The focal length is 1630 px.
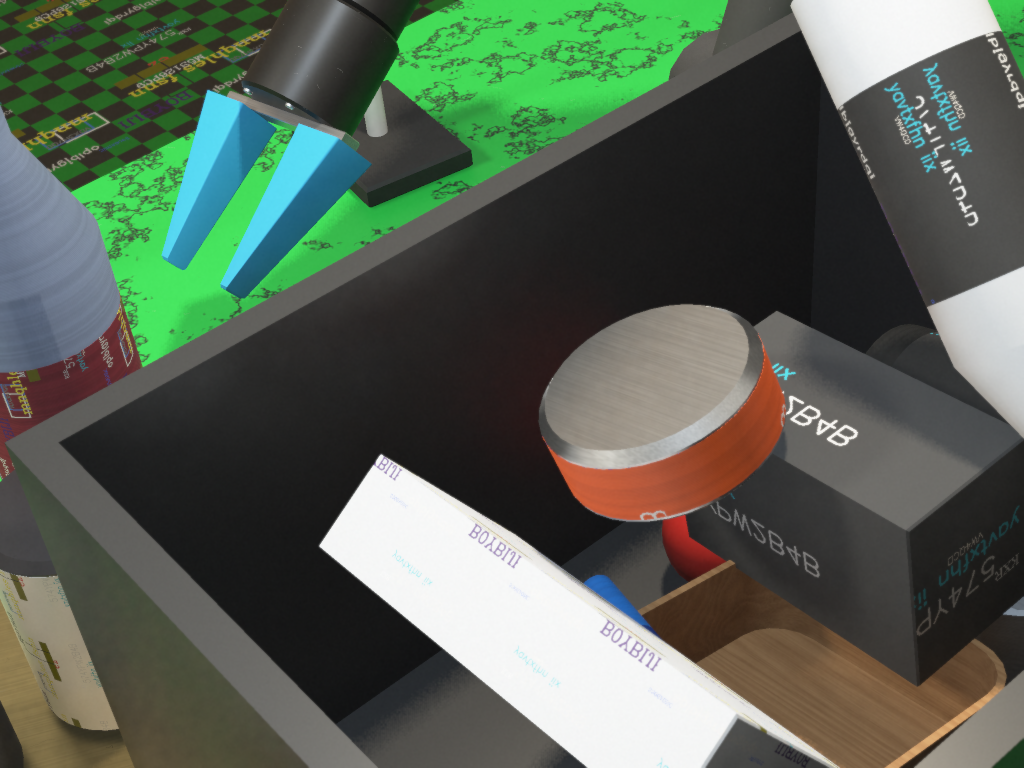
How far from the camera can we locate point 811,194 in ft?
2.498

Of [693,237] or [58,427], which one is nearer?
[58,427]

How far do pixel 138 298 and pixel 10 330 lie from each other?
0.300m

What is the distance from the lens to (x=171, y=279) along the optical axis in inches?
38.40

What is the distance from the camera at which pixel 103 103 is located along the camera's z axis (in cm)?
266.5

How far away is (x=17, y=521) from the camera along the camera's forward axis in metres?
0.670

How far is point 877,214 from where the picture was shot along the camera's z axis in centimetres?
73.8

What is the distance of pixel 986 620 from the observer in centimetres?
60.3

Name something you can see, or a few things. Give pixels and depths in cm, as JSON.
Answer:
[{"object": "can", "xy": [663, 413], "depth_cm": 55.8}]

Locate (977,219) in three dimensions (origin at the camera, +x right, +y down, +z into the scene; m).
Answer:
(0.152, -0.054, 0.532)

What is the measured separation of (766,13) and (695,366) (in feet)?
1.117

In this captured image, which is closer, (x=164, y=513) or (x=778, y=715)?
(x=164, y=513)

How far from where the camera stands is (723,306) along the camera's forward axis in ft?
2.484

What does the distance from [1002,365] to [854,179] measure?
0.218 metres

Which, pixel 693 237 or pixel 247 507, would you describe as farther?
pixel 693 237

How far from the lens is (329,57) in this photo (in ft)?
2.630

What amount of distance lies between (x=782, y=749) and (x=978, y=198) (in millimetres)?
190

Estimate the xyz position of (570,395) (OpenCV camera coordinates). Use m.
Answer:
(0.021, 0.004, 0.588)
